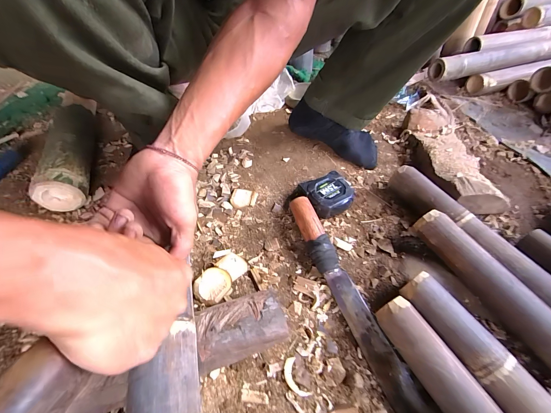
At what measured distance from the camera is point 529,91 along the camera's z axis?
2.278 ft

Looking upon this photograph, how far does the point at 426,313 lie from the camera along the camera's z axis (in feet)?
1.118

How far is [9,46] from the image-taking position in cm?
16.2

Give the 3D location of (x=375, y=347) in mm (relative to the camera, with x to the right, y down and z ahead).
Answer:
(136, 191, 357)

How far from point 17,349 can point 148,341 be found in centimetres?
30.0

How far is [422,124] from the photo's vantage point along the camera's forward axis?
619mm

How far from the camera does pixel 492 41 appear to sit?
764 mm

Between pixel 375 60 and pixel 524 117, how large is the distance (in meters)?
0.526

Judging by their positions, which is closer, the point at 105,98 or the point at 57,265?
the point at 57,265

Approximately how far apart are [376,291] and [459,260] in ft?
0.411

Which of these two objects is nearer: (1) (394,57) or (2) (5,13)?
(2) (5,13)

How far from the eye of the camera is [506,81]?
721mm

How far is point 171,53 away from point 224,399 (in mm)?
416

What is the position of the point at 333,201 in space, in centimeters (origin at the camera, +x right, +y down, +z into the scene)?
(10.1, -0.9, 45.6)

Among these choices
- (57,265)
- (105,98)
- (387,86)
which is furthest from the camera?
(387,86)

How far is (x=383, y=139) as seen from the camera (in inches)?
25.33

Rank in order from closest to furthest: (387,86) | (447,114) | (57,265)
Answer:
(57,265) → (387,86) → (447,114)

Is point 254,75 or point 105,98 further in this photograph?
point 254,75

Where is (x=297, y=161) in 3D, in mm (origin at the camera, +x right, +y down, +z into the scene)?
(47, -99, 574)

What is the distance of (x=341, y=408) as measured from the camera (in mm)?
319

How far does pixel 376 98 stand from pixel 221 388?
0.513 meters

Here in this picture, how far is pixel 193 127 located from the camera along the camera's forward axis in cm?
26.8

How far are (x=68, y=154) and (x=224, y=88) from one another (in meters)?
0.362
